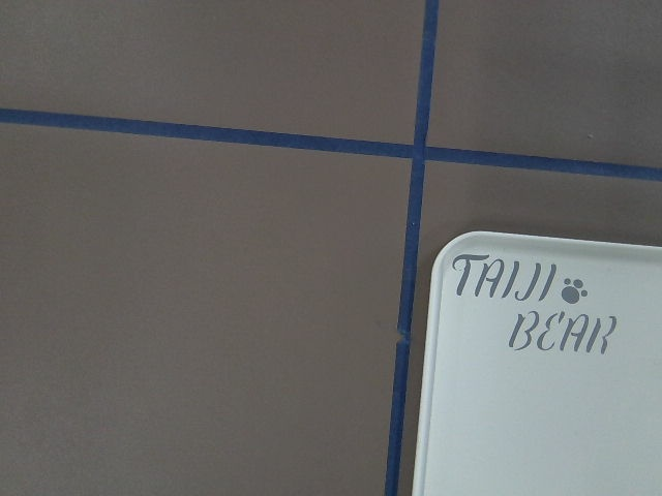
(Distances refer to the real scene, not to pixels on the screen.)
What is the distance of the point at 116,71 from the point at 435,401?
1.092 feet

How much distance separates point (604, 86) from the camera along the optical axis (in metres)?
0.359

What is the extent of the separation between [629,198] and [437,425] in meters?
0.224

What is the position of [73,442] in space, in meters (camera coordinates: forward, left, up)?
(0.349, 0.187, -0.140)

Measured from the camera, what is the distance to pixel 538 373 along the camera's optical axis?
0.361 meters

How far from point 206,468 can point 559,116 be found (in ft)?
1.213

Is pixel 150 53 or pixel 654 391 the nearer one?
pixel 150 53

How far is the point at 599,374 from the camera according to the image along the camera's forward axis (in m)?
0.364

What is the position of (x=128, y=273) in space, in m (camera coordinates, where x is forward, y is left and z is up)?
(0.347, 0.146, -0.016)

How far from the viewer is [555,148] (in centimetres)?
35.9

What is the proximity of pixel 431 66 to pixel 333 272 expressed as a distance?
16.7cm

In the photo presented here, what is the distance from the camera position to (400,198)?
35.4 cm

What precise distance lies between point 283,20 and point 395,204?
0.508ft

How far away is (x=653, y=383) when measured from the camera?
0.366 meters

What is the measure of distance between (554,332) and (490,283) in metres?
0.062

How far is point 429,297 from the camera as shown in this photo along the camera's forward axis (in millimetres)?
356

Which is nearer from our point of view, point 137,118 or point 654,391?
point 137,118

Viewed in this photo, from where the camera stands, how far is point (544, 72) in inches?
14.03

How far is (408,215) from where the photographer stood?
355 mm

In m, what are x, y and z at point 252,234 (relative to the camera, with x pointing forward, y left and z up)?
(0.350, 0.057, 0.012)
